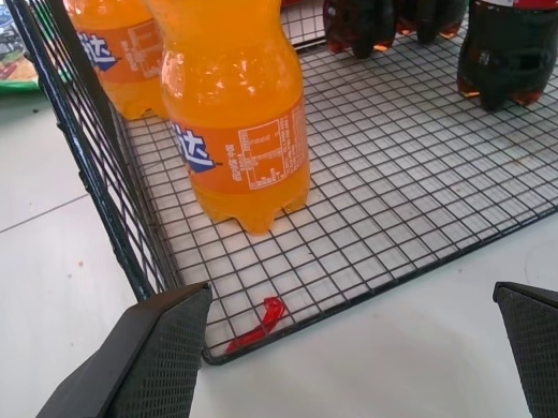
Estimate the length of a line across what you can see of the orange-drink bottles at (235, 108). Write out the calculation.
Physical size ≈ 5.7 cm
Edge pixels: (172, 121), (302, 96)
Apparent size = sqrt((302 - 172)^2 + (121 - 96)^2) = 132 px
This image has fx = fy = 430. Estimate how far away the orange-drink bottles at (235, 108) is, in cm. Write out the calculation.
Depth = focal length * physical size / apparent size = 430 * 5.7 / 132 = 18.6 cm
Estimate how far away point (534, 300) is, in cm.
8.6
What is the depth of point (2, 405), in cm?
17.0
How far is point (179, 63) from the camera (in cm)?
16.3
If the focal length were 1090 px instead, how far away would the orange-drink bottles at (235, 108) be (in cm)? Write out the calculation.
Depth = focal length * physical size / apparent size = 1090 * 5.7 / 132 = 47.1 cm
